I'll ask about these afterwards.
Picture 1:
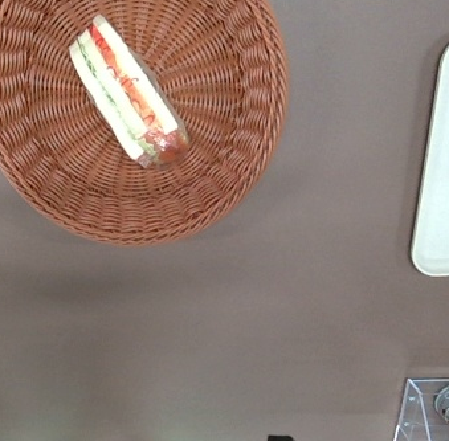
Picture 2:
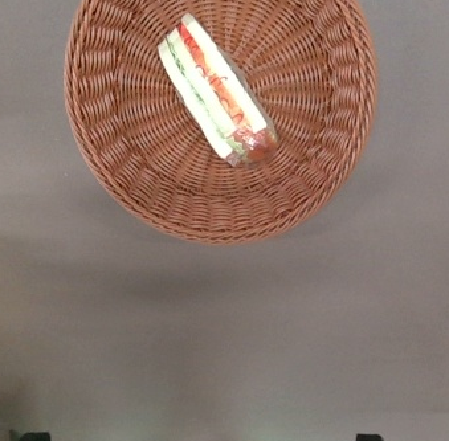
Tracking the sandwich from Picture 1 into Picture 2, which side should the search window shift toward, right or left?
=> right
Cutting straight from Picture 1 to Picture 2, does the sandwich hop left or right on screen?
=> right
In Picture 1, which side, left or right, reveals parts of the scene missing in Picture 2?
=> right
